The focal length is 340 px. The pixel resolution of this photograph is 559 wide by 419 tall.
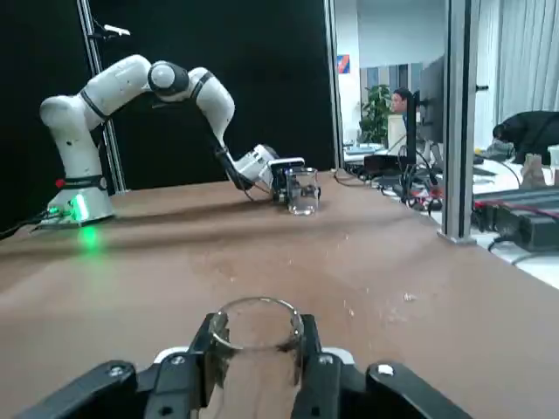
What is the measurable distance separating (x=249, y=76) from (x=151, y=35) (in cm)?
50.0

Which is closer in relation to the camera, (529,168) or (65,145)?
(529,168)

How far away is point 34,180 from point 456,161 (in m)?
1.41

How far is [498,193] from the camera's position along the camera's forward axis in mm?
777

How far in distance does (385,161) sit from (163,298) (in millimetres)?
1106

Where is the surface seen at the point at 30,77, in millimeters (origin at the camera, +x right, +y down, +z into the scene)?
(-1063, -568, 1424)

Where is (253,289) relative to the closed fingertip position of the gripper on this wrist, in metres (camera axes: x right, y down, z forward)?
(-0.034, 0.068, 0.375)

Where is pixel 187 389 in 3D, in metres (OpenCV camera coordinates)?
(-0.025, 0.047, 0.089)

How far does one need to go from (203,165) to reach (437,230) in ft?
4.38

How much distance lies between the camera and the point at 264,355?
0.404 ft

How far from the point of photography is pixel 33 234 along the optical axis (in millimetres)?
1024

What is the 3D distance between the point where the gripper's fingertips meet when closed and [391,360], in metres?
0.24

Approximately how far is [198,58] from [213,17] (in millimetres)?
195

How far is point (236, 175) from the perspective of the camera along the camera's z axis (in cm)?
112.9

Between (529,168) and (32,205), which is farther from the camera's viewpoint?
(32,205)

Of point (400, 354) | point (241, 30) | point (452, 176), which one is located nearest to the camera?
point (400, 354)

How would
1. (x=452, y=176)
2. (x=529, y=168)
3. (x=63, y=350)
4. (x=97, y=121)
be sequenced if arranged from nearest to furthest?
(x=63, y=350) < (x=452, y=176) < (x=529, y=168) < (x=97, y=121)

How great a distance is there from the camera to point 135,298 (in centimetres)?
53.7

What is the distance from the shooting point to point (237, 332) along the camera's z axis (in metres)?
0.15

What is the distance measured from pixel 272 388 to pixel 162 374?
0.148 ft

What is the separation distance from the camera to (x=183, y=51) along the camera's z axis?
1630 millimetres

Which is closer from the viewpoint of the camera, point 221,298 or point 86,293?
point 221,298

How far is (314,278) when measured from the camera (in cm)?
54.6

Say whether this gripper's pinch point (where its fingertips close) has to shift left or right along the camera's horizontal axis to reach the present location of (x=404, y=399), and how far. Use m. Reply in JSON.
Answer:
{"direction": "right", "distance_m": 0.041}

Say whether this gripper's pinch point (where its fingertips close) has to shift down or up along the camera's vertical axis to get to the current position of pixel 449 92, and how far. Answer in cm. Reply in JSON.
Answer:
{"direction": "up", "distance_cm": 26.6}

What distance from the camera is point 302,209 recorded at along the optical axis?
979 millimetres

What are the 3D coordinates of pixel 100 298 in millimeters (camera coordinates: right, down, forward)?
(-289, 142, 541)
